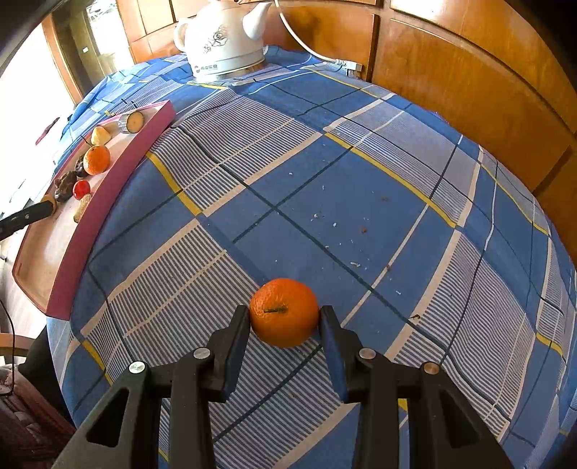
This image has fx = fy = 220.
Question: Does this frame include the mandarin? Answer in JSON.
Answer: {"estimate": true}

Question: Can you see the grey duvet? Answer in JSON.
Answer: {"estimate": false}

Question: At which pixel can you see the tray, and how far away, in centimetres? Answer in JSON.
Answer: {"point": [108, 188], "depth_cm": 16.8}

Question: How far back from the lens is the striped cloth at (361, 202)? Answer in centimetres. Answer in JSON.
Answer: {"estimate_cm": 17.7}

